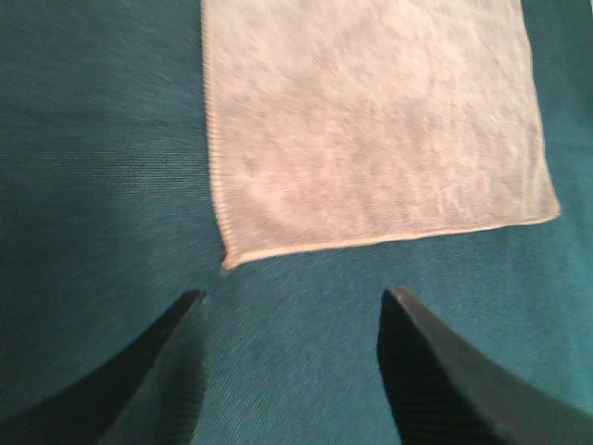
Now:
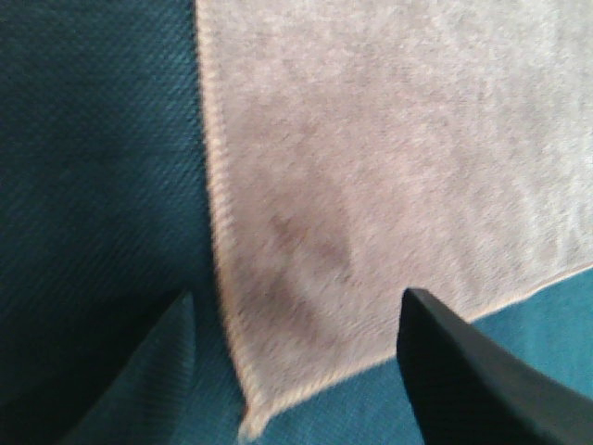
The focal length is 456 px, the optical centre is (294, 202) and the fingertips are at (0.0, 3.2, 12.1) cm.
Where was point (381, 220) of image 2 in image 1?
[307, 169]
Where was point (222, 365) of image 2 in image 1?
[214, 228]
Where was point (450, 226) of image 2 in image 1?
[354, 182]
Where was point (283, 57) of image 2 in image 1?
[248, 78]
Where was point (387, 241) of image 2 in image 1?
[311, 182]
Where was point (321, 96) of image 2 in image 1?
[269, 99]
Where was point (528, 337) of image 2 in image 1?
[421, 268]
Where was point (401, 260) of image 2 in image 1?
[321, 195]
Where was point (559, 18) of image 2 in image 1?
[429, 70]
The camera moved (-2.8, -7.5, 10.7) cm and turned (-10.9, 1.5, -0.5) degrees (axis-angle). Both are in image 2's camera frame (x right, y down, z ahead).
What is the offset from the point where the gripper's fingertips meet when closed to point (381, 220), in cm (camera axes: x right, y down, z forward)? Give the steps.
Same point in image 1: (307, 169)
Lens distortion: small
With the camera's turn undone = (307, 169) rotated by (10.9, -1.5, 0.5) degrees = (296, 80)
Disparity in y = 80 - 220 = -140 px
Pixels from centre = 80 - 202 = -122 px
Depth = (focal length × move down - pixels from centre × move ahead) / disparity = (456 × (-7.5) - (-122) × 10.7) / (-140) = (-3420 - (-1305.4)) / (-140) = -2114.6 / (-140) = 15.1 cm
Right of the camera = (x - centre x) × depth / focal length = (381 - 294) × 15.1 / 456 = 2.9 cm
Down from the camera = (y - centre y) × depth / focal length = (220 - 202) × 15.1 / 456 = 0.6 cm
Offset = (right, down, depth) - fingertips = (2.9, 0.6, 15.1) - (0.0, 3.2, 12.1) = (2.9, -2.6, 3.0) cm
Between the fingers? no
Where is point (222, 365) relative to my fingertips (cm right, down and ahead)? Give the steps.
Same point in image 1: (214, 228)
Lens distortion: small
With the camera's turn undone = (214, 228) rotated by (10.9, -1.5, 0.5) degrees = (201, 140)
Disparity in y = 140 - 365 = -225 px
Pixels from centre = 140 - 202 = -62 px
Depth = (focal length × move down - pixels from centre × move ahead) / disparity = (456 × (-7.5) - (-62) × 10.7) / (-225) = (-3420 - (-663.4)) / (-225) = -2756.6 / (-225) = 12.3 cm
Right of the camera = (x - centre x) × depth / focal length = (222 - 294) × 12.3 / 456 = -1.9 cm
Down from the camera = (y - centre y) × depth / focal length = (365 - 202) × 12.3 / 456 = 4.4 cm
Offset = (right, down, depth) - fingertips = (-1.9, 4.4, 12.3) - (0.0, 3.2, 12.1) = (-1.9, 1.2, 0.2) cm
Between the fingers? maybe
